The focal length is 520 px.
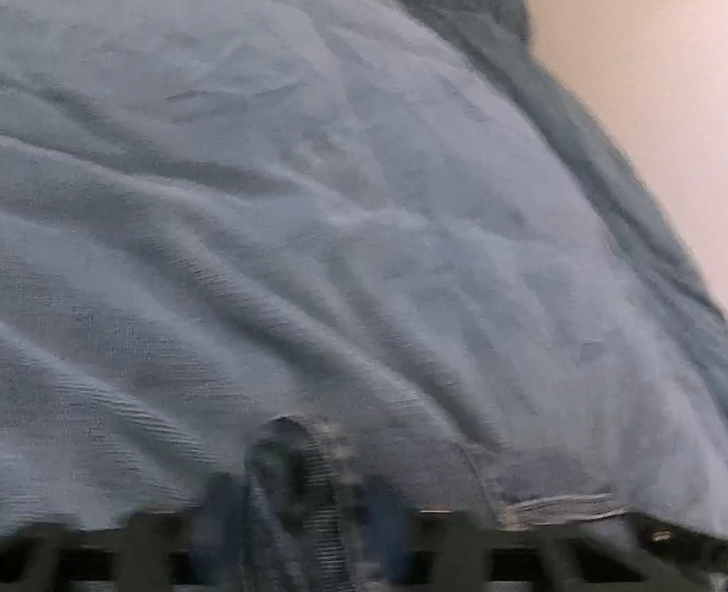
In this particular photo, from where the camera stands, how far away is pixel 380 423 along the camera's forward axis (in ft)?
0.588

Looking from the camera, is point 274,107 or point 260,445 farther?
point 274,107

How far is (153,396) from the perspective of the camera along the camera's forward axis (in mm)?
145

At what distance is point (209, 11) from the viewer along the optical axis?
0.351m

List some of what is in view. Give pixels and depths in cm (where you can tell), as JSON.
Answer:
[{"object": "light blue blanket", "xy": [165, 196], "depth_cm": 20.1}, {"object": "blue denim garment", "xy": [545, 511]}, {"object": "pale wall", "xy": [718, 58]}]

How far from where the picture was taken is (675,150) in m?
1.024

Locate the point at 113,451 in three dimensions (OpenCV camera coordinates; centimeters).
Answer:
(-7.0, 4.2, 12.6)

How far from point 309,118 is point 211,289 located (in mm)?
165

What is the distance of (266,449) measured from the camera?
0.455ft

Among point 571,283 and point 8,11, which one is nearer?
point 8,11

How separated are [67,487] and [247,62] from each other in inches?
11.54

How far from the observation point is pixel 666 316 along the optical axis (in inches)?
28.16

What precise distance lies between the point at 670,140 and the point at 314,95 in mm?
1071

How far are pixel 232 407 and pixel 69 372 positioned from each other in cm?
5.3

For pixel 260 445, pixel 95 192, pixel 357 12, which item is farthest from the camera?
pixel 357 12

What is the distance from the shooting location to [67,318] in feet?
0.474

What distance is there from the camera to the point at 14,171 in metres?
0.165

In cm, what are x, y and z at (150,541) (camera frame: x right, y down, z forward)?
(-3.7, 4.3, 7.7)
